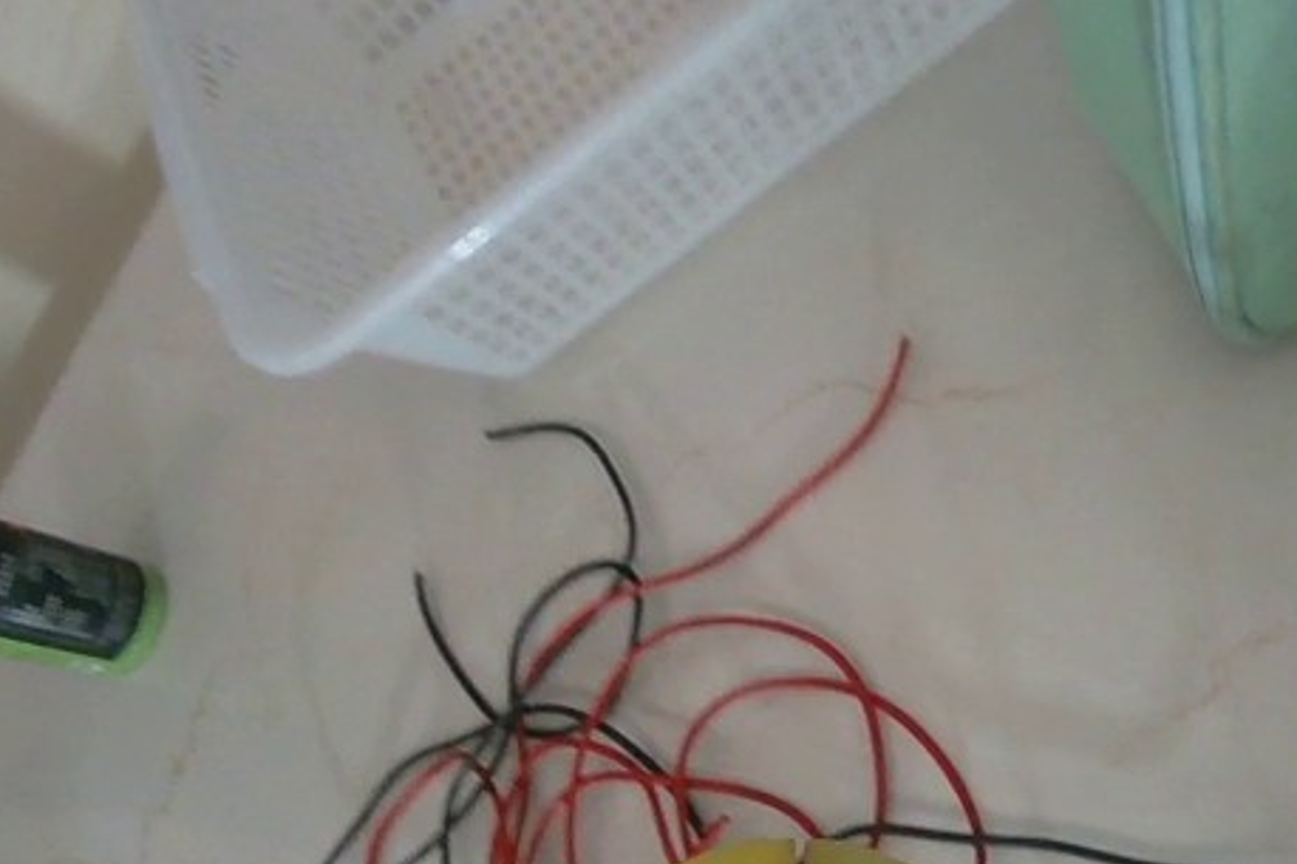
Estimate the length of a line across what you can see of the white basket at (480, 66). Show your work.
Real span ≈ 26.5 cm
Edge pixels: (154, 96), (884, 96)
Span in pixels = 884 − 154 = 730 px
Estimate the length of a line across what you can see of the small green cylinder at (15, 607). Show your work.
Real span ≈ 4.5 cm
Edge pixels: (7, 652), (29, 532)
Span in pixels = √((29 − 7)² + (652 − 532)²) = 122 px
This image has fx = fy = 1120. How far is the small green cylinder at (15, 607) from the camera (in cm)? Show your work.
Distance from the camera = focal length × real span ÷ span in pixels = 1120 × 4.5 ÷ 122 = 41.3 cm
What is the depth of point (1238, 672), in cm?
29.7
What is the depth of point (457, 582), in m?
0.410
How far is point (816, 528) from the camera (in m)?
0.360
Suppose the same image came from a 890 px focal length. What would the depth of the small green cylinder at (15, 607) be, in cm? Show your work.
Distance from the camera = focal length × real span ÷ span in pixels = 890 × 4.5 ÷ 122 = 32.8 cm
